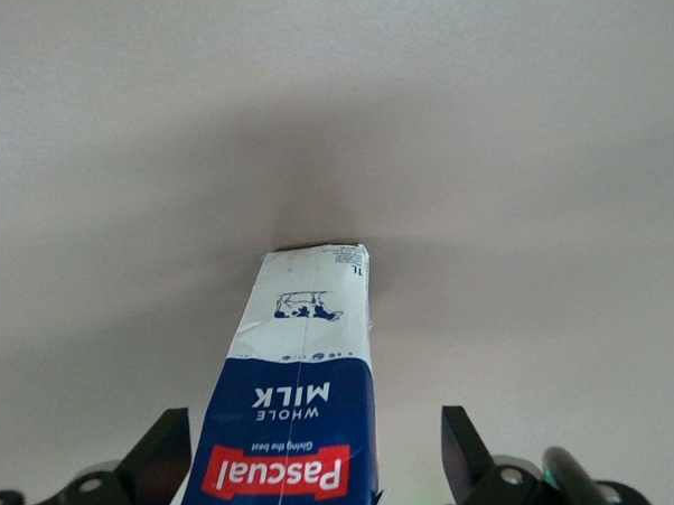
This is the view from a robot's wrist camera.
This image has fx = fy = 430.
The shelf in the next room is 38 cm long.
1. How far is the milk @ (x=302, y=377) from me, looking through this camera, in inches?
6.9
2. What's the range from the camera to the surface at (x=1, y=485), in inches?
16.4
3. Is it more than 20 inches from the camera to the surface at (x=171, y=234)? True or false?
false
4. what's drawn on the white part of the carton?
There's a blue drawing of a cow, upside down in this view.
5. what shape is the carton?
Long rectangular box
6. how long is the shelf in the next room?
The shelf in the next room is 38 cm long.
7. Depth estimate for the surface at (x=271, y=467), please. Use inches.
5.4
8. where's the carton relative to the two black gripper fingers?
The carton is between the two black gripper fingers.
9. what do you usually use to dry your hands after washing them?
A towel
